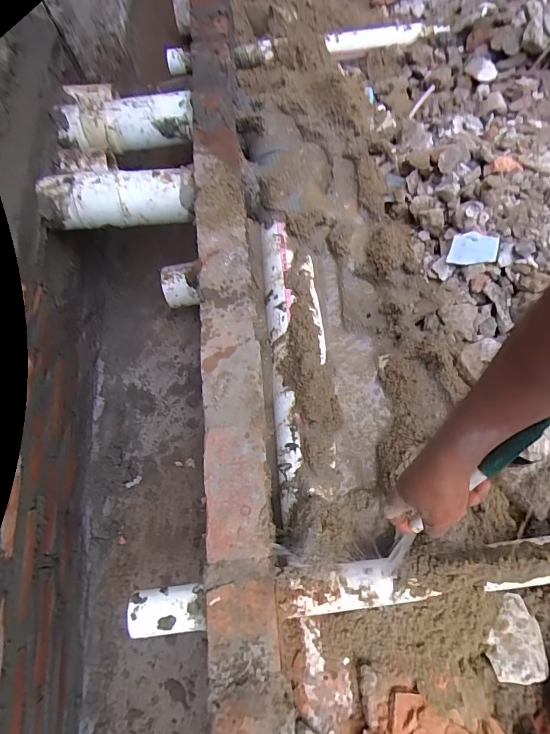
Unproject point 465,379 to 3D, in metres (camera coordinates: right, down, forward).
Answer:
(0.328, 0.021, 0.678)

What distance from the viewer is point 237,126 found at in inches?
36.00

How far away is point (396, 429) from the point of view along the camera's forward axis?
685 mm

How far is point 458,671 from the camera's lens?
544mm

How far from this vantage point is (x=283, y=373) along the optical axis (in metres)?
0.726

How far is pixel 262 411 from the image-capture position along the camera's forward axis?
0.621 meters

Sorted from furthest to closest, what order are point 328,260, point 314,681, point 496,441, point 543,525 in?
point 328,260, point 543,525, point 314,681, point 496,441

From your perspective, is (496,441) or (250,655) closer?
(496,441)

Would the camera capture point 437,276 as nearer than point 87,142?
Yes

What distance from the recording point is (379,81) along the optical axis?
3.331 feet

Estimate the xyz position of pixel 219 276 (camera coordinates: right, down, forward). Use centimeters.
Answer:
(-10.0, -16.3, 70.9)

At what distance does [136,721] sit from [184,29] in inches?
83.74

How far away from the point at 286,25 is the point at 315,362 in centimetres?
109.0

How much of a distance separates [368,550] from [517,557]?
19.9cm

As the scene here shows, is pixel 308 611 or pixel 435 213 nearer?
pixel 308 611

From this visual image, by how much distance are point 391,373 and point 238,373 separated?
0.279 m

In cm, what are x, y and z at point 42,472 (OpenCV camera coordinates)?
(-47.0, 21.4, 79.9)

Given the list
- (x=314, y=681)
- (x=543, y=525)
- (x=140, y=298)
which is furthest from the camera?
(x=140, y=298)

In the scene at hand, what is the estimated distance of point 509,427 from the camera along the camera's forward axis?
0.324 m

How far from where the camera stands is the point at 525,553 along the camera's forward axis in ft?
1.750

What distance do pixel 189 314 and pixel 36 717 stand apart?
0.929 m

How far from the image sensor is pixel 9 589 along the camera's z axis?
65.8 centimetres

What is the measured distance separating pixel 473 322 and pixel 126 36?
66.32 inches
